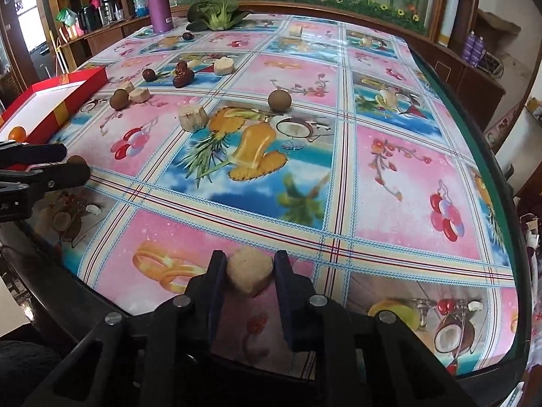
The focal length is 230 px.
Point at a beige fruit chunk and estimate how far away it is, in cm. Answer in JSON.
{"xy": [250, 272], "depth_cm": 11.2}
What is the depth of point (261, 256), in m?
0.118
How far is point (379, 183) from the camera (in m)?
0.161
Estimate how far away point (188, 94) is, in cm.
24.7
